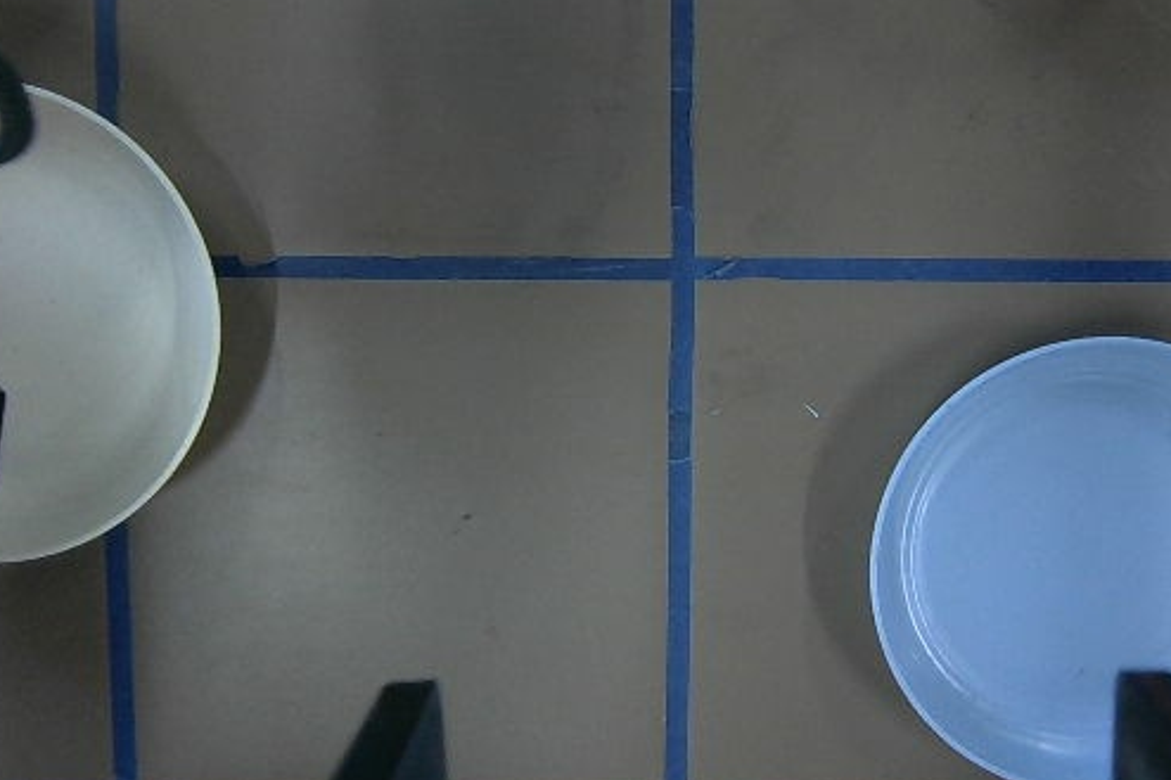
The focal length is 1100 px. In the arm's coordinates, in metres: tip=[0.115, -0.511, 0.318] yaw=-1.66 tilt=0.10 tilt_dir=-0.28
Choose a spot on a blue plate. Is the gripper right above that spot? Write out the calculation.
Blue plate: pixel (1108, 506)
Going straight down, the gripper lands at: (706, 426)
Offset right in the image ≈ 0.176 m
Offset up in the image ≈ -0.038 m
Image right, in the arm's axes = (cos(yaw), sin(yaw)) = (cos(-1.66), sin(-1.66)) = (-0.089, -0.996)
Image up, in the arm's axes = (-sin(yaw), cos(yaw)) = (0.996, -0.089)
Move = offset right × image right + offset up × image up = 0.176 × (-0.089, -0.996) + (-0.038) × (0.996, -0.089) = (-0.054, -0.172) m
New position = tip + move = (0.115, -0.511) + (-0.054, -0.172) = (0.061, -0.683) m
Length of the move = √((-0.054)² + (-0.172)²) = 0.180 m
Lined up (within 0.02 m)? 0.180 ≥ 0.02, so no
